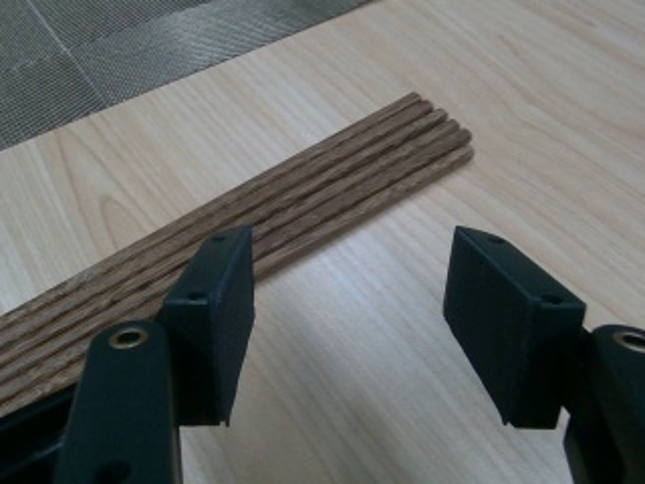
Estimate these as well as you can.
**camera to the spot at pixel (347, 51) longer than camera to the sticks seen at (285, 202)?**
Yes

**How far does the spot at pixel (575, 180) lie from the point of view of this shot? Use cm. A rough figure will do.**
Depth: 19 cm.

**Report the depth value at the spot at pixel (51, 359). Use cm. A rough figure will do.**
Approximately 13 cm.

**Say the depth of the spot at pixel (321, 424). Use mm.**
Around 132 mm.

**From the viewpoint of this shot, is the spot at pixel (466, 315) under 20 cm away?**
Yes

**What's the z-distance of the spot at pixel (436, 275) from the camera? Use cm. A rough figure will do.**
The depth is 16 cm.

